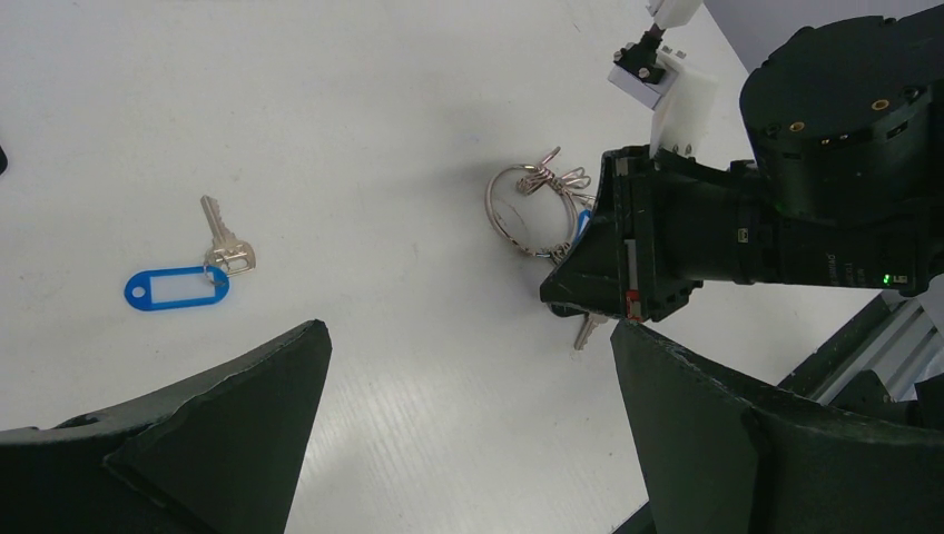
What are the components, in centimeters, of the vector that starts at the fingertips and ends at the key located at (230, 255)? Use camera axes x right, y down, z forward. (-14.1, -2.8, 12.9)
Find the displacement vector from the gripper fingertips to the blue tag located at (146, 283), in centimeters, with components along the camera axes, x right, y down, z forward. (-17.5, -1.2, 10.6)
